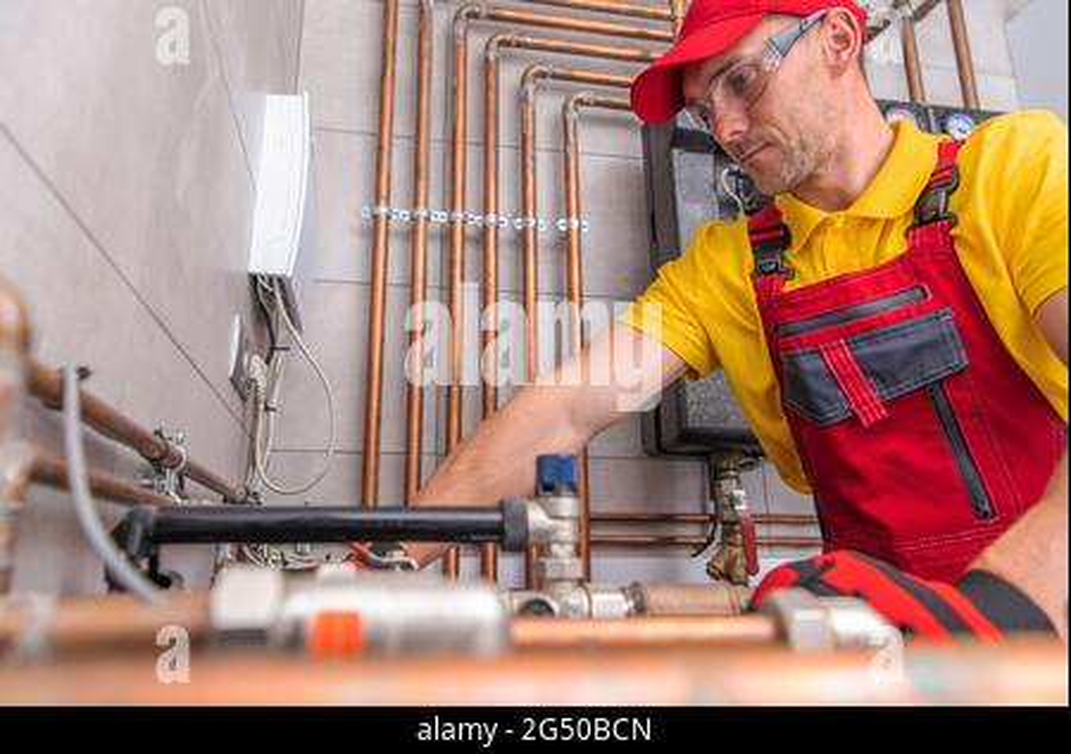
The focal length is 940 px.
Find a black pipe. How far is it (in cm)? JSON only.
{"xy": [320, 524], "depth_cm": 87.9}
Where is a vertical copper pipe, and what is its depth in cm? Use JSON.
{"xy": [458, 234], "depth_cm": 215.7}
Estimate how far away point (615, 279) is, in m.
2.29
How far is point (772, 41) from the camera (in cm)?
140.3
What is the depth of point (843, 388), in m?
1.35
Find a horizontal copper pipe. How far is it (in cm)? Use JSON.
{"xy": [641, 631], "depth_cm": 69.2}
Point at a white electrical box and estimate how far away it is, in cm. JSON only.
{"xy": [286, 200], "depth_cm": 179.4}
